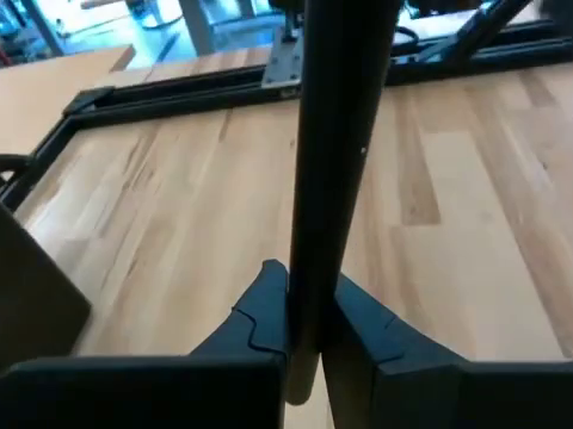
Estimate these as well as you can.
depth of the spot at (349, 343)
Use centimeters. 6.9 cm
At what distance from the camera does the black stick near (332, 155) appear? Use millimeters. 58 mm
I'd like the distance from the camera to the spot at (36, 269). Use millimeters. 257 mm
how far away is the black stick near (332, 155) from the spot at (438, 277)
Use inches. 9.8 in
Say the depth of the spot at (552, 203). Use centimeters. 30.4 cm
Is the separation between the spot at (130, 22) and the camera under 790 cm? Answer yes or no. yes
